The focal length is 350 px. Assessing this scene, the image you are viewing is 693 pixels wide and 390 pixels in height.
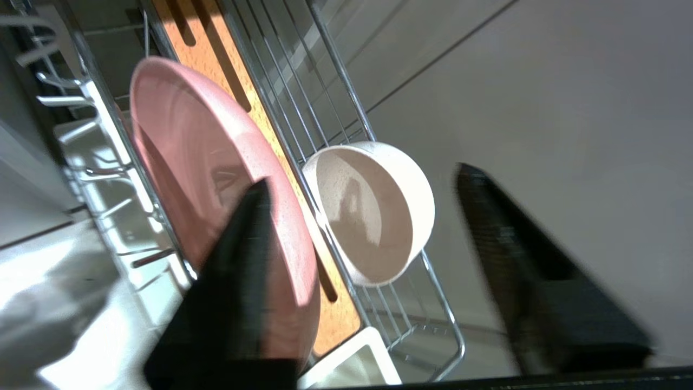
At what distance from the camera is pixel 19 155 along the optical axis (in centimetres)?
38.0

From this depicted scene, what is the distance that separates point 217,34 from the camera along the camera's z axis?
10.39 inches

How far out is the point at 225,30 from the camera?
26.5 centimetres

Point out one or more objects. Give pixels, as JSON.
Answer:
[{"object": "cream-white bowl", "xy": [373, 211]}, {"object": "pale-pink plate", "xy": [216, 195]}]
